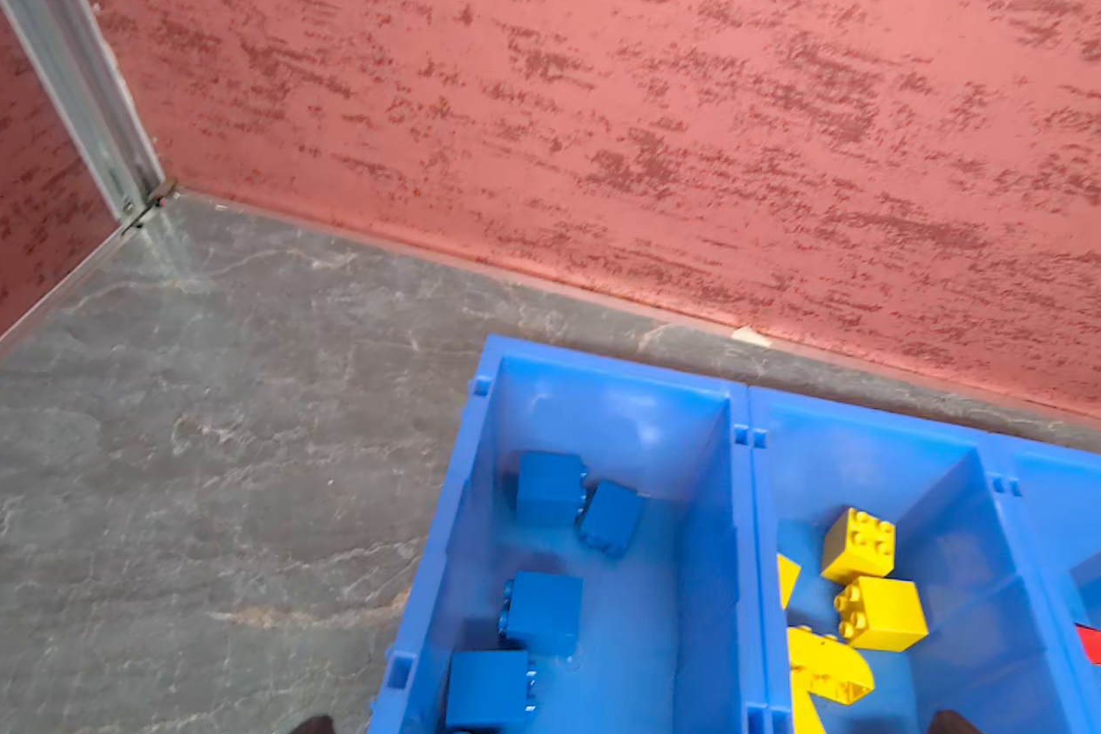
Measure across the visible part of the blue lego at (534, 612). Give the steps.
Physical span ≈ 4.2 cm
Endpoints: (503, 609), (580, 618)
Span in the image = √((580 − 503)² + (618 − 609)²) = 78 px
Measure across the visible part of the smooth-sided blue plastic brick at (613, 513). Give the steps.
Physical span ≈ 4.3 cm
Endpoints: (597, 549), (626, 487)
Span in the image = √((626 − 597)² + (549 − 487)²) = 68 px
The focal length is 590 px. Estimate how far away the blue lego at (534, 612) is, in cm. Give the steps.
Distance = focal length × physical span ÷ span in the image = 590 × 4.2 ÷ 78 = 31.8 cm
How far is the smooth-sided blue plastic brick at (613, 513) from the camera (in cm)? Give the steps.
Distance = focal length × physical span ÷ span in the image = 590 × 4.3 ÷ 68 = 37.3 cm
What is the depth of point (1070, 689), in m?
0.27
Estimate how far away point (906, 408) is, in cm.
52.3
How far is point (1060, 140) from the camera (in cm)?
40.3
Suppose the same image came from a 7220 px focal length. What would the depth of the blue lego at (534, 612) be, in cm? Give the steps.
Distance = focal length × physical span ÷ span in the image = 7220 × 4.2 ÷ 78 = 388.8 cm
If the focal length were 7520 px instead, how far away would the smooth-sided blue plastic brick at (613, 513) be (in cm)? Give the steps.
Distance = focal length × physical span ÷ span in the image = 7520 × 4.3 ÷ 68 = 475.5 cm
